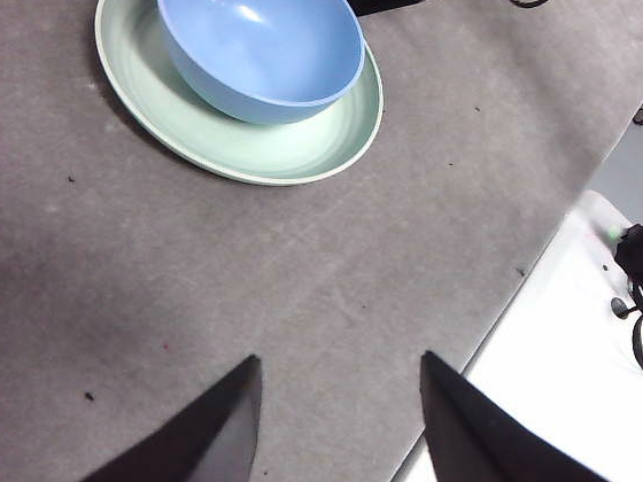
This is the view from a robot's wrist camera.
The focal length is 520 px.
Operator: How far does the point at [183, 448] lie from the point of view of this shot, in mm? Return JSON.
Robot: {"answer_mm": 82}
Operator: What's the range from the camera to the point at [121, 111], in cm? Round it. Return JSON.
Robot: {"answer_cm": 34}
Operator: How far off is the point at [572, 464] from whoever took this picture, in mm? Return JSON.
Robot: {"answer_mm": 74}
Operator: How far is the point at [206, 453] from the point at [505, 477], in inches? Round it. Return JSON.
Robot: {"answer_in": 2}
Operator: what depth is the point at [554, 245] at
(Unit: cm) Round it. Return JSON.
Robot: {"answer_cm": 45}
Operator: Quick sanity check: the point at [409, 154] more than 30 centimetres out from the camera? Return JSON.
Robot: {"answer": true}
